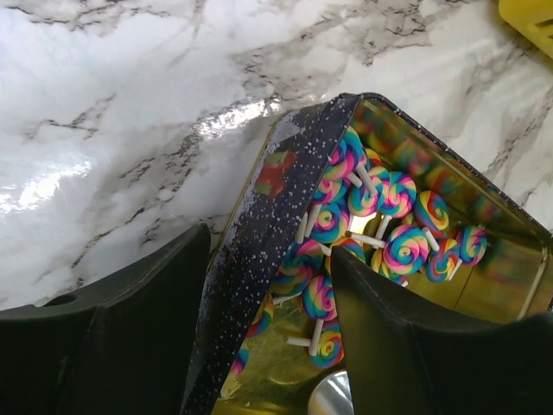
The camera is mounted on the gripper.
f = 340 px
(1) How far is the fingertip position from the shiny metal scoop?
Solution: approx. 105 mm
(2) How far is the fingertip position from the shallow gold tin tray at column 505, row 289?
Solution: approx. 147 mm
